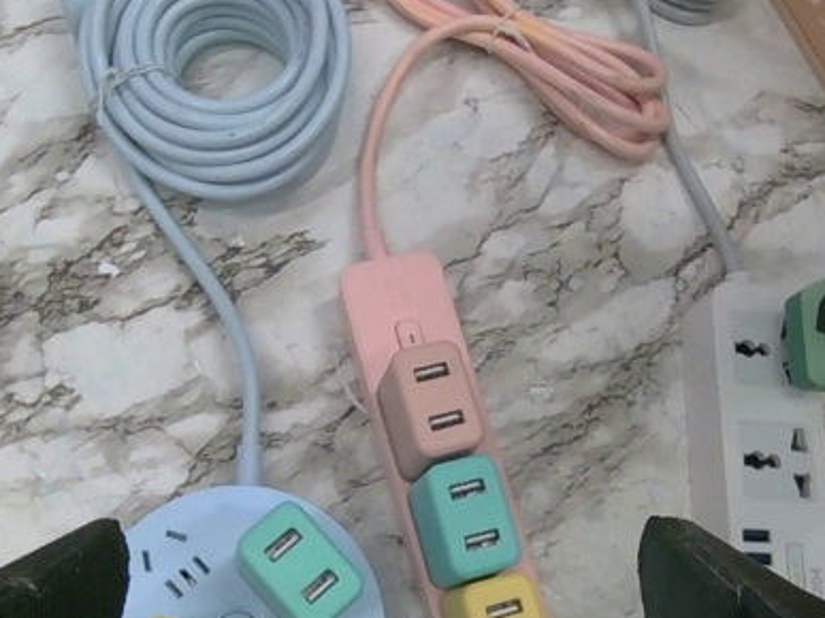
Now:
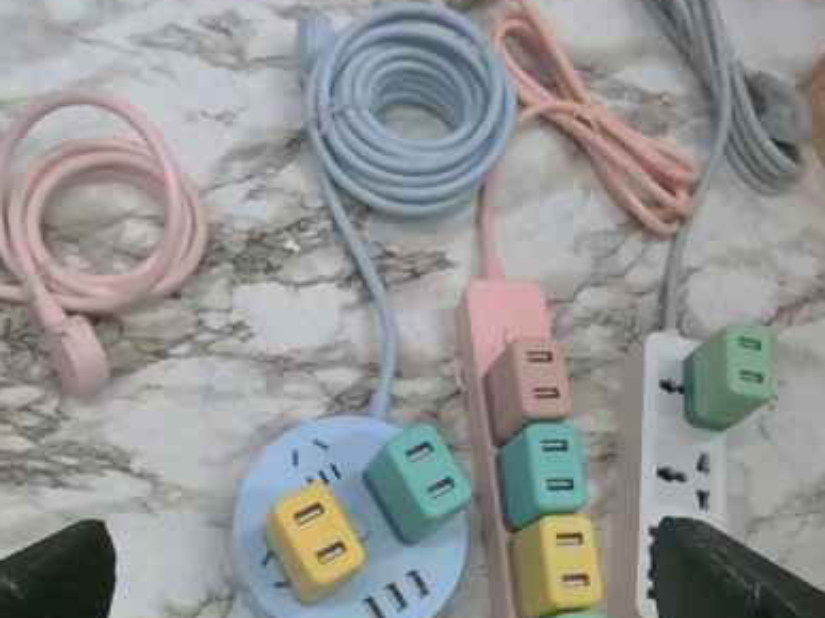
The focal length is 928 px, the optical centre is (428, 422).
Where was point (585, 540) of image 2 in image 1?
[525, 606]
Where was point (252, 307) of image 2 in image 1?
[72, 362]
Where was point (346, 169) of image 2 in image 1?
[152, 156]
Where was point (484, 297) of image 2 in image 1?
[365, 284]
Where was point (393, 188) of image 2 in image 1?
[215, 169]
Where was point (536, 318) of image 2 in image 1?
[433, 299]
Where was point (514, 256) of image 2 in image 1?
[395, 215]
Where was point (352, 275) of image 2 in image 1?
[191, 290]
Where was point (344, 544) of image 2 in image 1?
out of view
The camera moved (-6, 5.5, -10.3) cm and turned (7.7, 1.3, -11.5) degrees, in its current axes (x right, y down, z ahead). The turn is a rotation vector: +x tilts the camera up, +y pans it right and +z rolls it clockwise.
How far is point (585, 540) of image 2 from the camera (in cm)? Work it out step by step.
In image 1: (525, 606)
Lens distortion: small
With the camera's turn undone = (525, 606) rotated by (-7.7, -1.3, 11.5) degrees = (454, 753)
Disparity in y = 753 - 540 = 213 px
Pixels from centre = 753 - 422 = 331 px
Depth = (focal length * move down - pixels from centre * move ahead) / disparity = (928 * 5.5 - 331 * (-10.3)) / 213 = (5104 - (-3409.3)) / 213 = 8513.3 / 213 = 40.0 cm
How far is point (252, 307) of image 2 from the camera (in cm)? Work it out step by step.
In image 1: (72, 362)
Lens distortion: small
With the camera's turn undone = (72, 362) rotated by (-7.7, -1.3, 11.5) degrees = (56, 414)
Disparity in x = 56 - 252 = -196 px
Pixels from centre = 56 - 428 = -372 px
Depth = (focal length * move right - pixels from centre * move ahead) / disparity = (928 * (-6) - (-372) * (-10.3)) / (-196) = (-5568 - 3831.6) / (-196) = -9399.6 / (-196) = 48.0 cm
